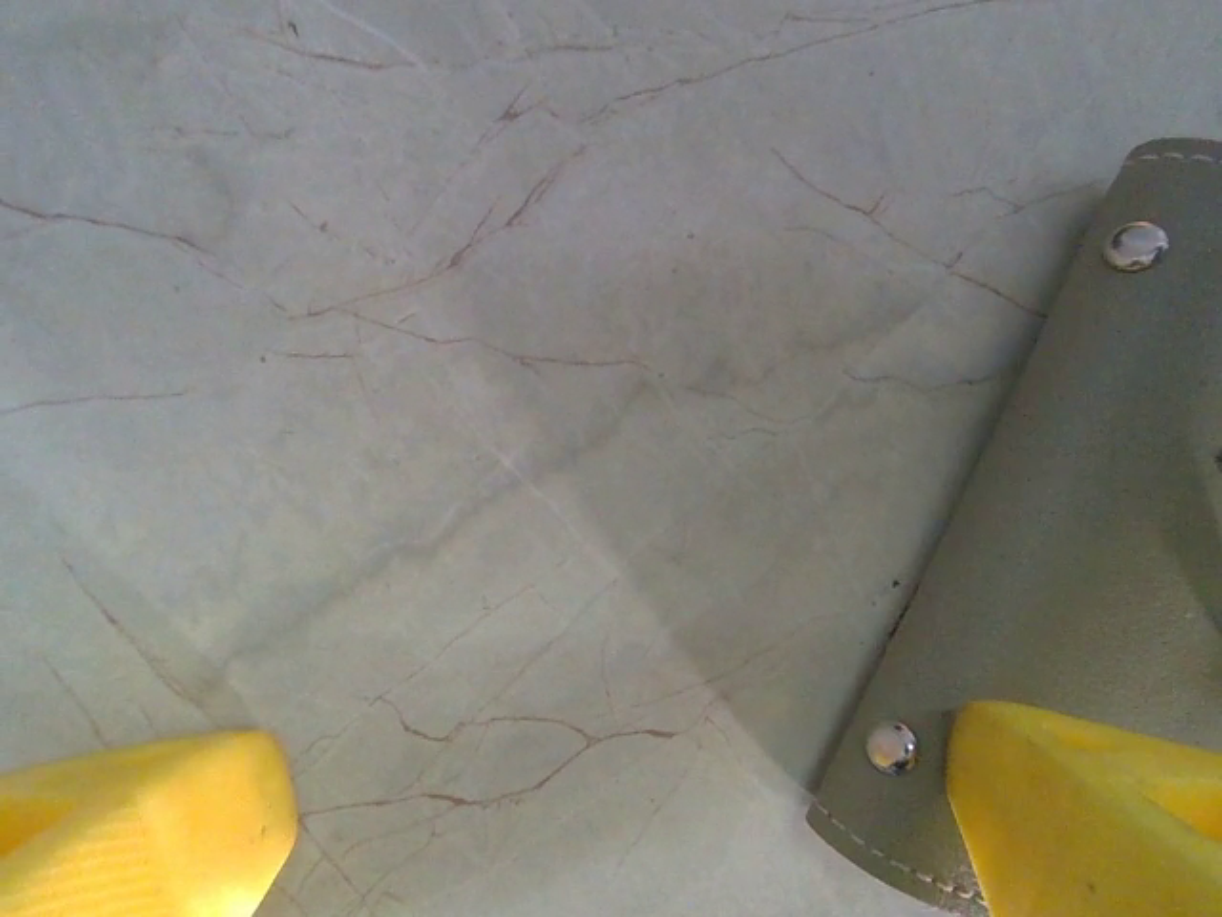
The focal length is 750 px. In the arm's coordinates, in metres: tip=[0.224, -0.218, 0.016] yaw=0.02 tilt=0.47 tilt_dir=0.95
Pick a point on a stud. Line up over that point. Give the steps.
Stud: at (890, 747)
Spot straight below the gripper: (591, 722)
Error right in the picture ≈ 0.036 m
Error up in the picture ≈ -0.004 m
Picture right, in the arm's axes = (cos(yaw), sin(yaw)) = (cos(0.02), sin(0.02)) = (1.000, 0.020)
Picture up, in the arm's axes = (-sin(yaw), cos(yaw)) = (-0.020, 1.000)
Move = error right × picture right + error up × picture up = 0.036 × (1.000, 0.020) + (-0.004) × (-0.020, 1.000) = (0.036, -0.003) m
Target = tip + move = (0.224, -0.218) + (0.036, -0.003) = (0.260, -0.221) m
Length of the move = √(0.036² + (-0.003)²) = 0.036 m
Lined up already (within 0.02 m)? 0.036 ≥ 0.02, so no
